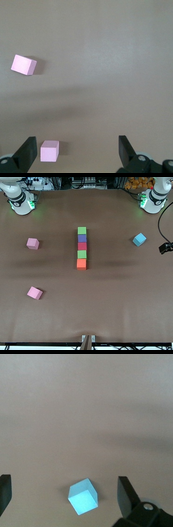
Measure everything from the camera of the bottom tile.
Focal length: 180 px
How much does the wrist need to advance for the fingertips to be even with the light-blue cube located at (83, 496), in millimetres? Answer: 303 mm from the fingertips.
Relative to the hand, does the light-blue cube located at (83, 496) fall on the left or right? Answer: right
